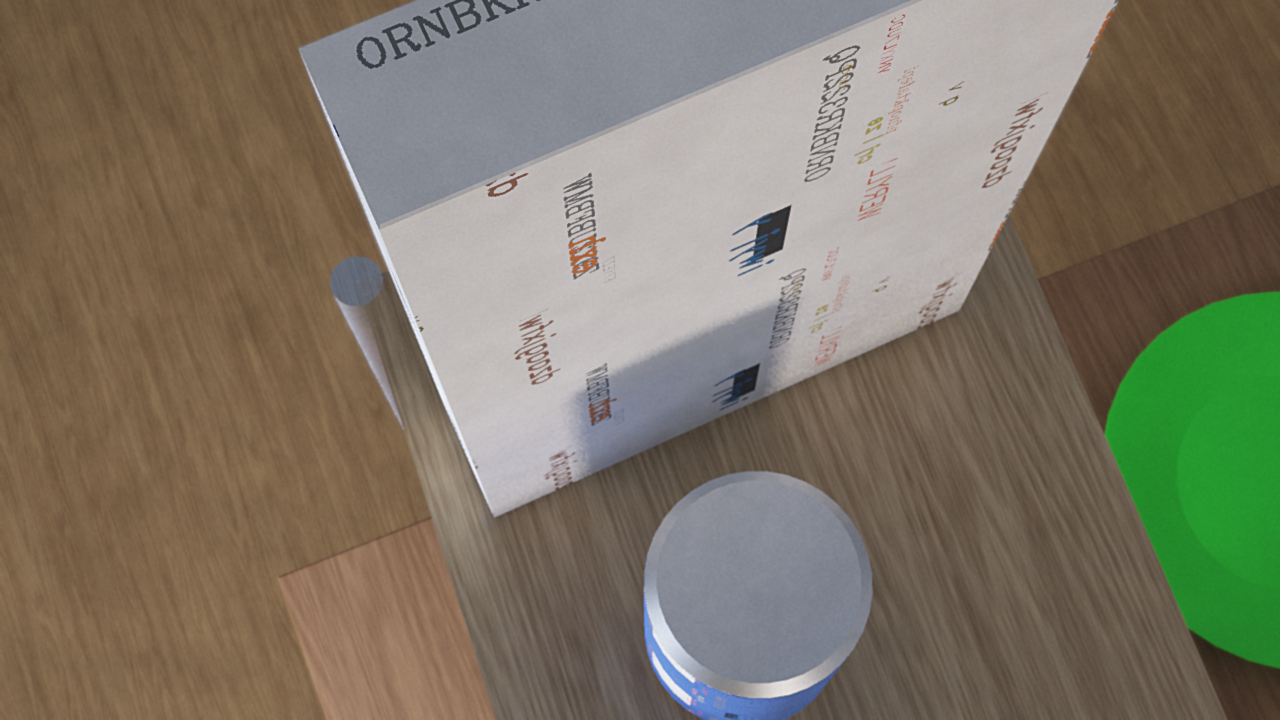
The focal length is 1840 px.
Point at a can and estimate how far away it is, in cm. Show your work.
Location: (754, 596)
Opposite edges: (644, 595), (871, 595)
Apparent span = 871 − 644 = 227 px
Physical span ≈ 7.3 cm
Distance = focal length × physical span / apparent span = 1840 × 7.3 / 227 = 59.2 cm
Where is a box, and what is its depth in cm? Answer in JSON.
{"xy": [680, 196], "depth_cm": 47.3}
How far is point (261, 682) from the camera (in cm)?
207.8
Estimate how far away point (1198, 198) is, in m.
2.239
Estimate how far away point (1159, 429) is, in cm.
126.9
